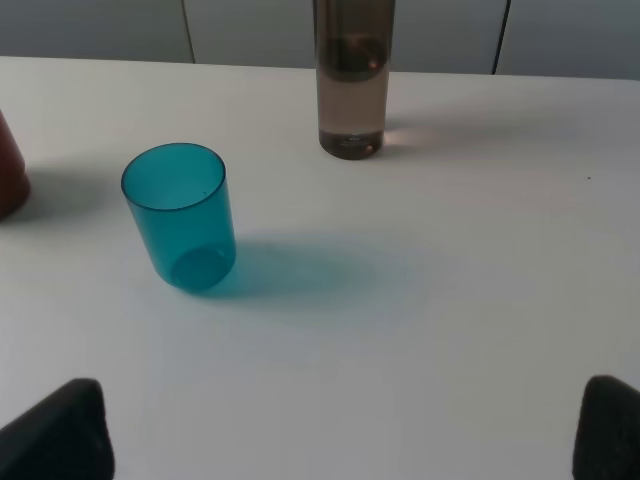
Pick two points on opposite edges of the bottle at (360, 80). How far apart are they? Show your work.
Real size ~ 6.0 cm
Edge pixels: (317, 80), (387, 80)
Size in the image = 387 - 317 = 70 px
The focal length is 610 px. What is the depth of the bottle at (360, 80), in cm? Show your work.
Distance from the camera = focal length * real size / size in the image = 610 * 6.0 / 70 = 52.3 cm
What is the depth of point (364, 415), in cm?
40.0
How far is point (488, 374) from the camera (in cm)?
42.2
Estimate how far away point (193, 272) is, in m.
0.45
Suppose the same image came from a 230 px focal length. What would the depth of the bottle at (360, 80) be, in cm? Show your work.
Distance from the camera = focal length * real size / size in the image = 230 * 6.0 / 70 = 19.7 cm
